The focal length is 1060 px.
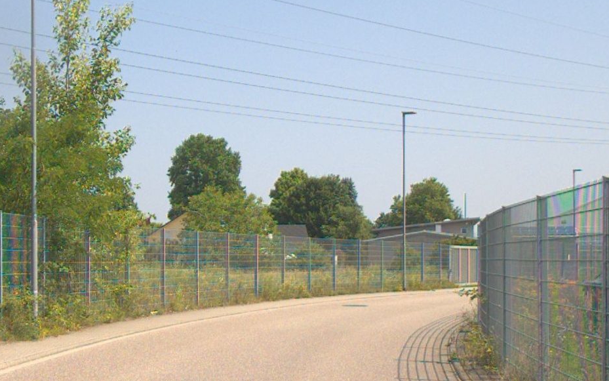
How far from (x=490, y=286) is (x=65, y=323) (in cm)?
815

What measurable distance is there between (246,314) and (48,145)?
8.82m

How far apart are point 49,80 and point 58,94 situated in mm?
721

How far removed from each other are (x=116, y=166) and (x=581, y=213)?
462 inches

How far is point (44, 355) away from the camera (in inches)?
594

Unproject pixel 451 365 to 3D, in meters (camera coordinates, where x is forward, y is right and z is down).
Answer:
(15.57, 2.12, 2.43)

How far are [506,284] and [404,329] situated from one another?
932 cm

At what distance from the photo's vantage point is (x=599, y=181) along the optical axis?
9.19m

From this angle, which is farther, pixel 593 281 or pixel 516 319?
pixel 516 319

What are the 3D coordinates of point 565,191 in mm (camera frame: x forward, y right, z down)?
(10305, 2436, 16)

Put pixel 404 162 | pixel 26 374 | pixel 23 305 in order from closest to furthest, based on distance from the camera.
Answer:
1. pixel 26 374
2. pixel 23 305
3. pixel 404 162

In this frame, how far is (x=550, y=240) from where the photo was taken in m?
11.0

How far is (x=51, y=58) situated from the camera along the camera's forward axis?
23.6 m

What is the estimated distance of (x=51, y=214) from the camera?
2034 cm

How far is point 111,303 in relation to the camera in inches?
915

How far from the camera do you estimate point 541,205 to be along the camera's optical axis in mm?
11301

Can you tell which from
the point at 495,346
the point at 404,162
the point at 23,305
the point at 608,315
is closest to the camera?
the point at 608,315

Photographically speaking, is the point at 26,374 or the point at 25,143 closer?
the point at 26,374

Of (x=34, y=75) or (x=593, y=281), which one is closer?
(x=593, y=281)

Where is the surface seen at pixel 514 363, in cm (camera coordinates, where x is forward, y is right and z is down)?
(1168, 225, 179)

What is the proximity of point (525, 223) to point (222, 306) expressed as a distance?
18.4 metres

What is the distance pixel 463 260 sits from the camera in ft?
187

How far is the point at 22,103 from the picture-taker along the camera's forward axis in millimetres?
23184
